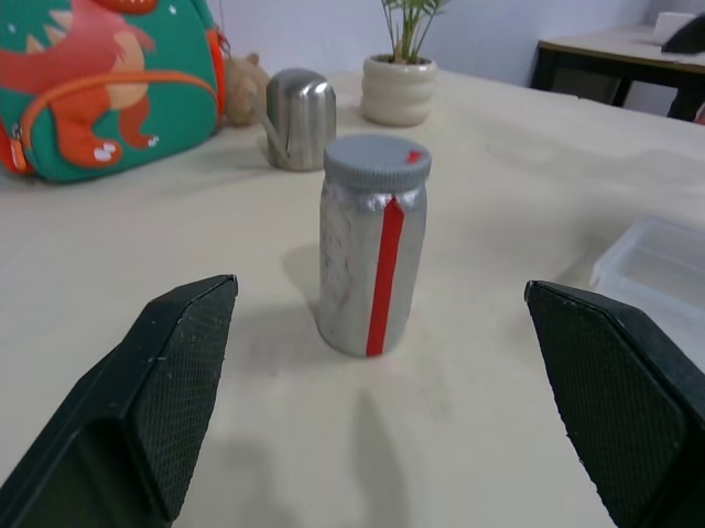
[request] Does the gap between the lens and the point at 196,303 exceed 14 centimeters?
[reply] no
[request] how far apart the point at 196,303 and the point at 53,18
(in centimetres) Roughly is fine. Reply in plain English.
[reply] Somewhere around 41 centimeters.
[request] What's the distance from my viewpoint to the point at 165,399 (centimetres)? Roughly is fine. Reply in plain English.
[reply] It's 7 centimeters away.
